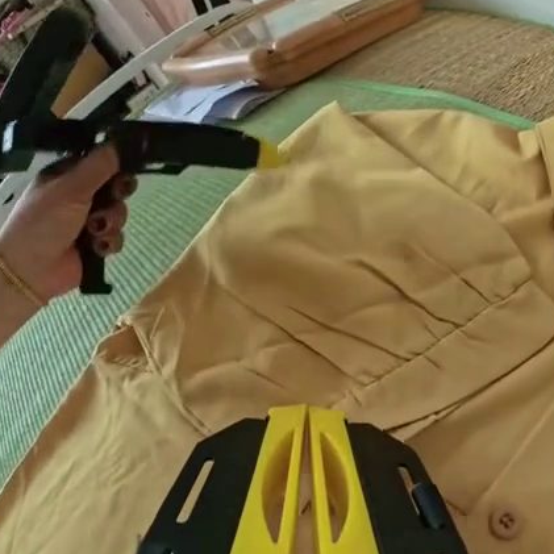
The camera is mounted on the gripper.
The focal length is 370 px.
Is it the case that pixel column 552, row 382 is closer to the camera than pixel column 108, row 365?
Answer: Yes.
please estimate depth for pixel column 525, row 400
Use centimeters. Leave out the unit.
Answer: 16.6
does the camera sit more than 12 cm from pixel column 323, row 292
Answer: Yes.
